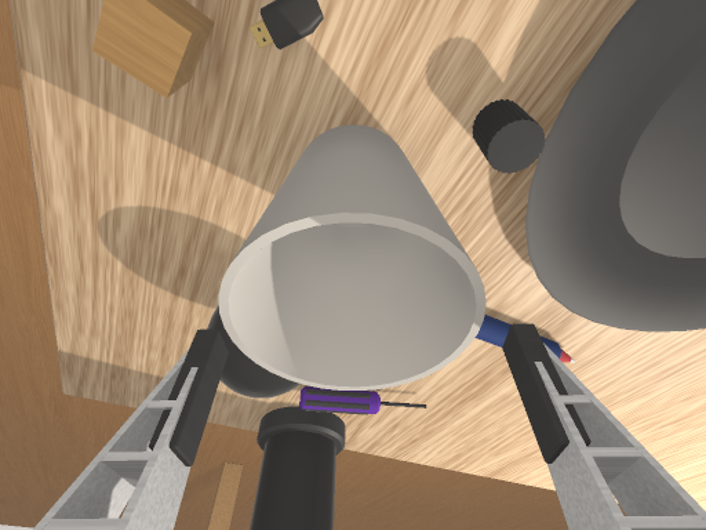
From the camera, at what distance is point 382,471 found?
2180 mm

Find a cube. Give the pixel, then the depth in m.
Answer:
(153, 40), 0.124 m

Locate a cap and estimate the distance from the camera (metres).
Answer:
(508,135), 0.146 metres

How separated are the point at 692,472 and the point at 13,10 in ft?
2.458

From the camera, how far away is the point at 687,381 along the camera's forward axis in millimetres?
315

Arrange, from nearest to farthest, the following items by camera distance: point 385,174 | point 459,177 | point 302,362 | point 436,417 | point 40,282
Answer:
1. point 385,174
2. point 302,362
3. point 459,177
4. point 436,417
5. point 40,282

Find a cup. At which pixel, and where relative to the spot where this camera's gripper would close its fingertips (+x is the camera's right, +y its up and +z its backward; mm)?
(352, 275), offset (-4, 19, -63)

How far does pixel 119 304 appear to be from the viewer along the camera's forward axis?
9.95 inches

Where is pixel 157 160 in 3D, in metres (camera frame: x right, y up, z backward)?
(-0.100, 0.053, -0.181)

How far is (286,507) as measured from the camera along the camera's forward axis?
0.950 ft

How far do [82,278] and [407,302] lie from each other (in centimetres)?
21.9

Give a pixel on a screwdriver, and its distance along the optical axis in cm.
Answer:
(345, 400), 31.1 cm

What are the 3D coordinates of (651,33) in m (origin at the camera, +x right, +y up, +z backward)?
(0.111, 0.086, -0.132)

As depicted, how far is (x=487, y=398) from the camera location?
0.336 metres

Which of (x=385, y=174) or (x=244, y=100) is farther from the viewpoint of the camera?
(x=244, y=100)

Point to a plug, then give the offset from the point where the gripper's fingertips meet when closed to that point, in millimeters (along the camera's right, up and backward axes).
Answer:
(286, 22), offset (-29, 116, -18)

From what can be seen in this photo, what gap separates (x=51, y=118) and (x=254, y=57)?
103mm

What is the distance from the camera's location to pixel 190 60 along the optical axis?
0.140m

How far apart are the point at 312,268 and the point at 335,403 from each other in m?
0.180

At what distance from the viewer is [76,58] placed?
15.1cm

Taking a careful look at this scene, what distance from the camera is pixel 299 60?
0.151 meters

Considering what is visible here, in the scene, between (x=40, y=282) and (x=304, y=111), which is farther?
(x=40, y=282)
